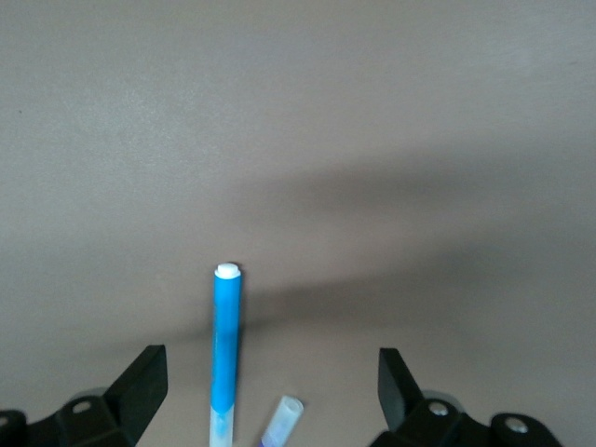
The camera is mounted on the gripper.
When you look at this photo, can you tell me which of the two, the spot at pixel (442, 413) or the spot at pixel (345, 105), is positioned farther away from the camera that took it?
the spot at pixel (345, 105)
I'd like the distance from the camera to the spot at pixel (557, 242).
around 0.226 meters
Camera-to-spot at pixel (377, 274) range?
around 0.229 meters
what depth is the spot at pixel (571, 21) at
around 0.201 meters
From the spot at pixel (557, 242), how far is the spot at pixel (345, 105)?
around 0.159 meters
